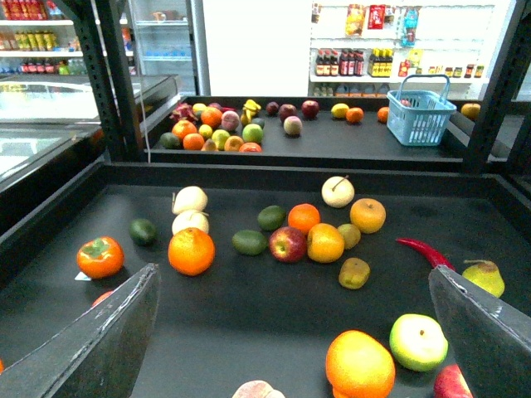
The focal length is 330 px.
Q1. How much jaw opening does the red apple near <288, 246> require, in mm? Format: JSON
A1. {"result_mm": 81}

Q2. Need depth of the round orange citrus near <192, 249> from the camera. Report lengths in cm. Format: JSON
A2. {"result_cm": 66.7}

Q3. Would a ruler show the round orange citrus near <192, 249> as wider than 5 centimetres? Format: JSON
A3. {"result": true}

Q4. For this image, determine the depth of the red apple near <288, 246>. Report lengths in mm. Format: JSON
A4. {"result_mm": 710}

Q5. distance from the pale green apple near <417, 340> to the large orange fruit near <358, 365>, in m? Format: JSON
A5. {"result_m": 0.119}

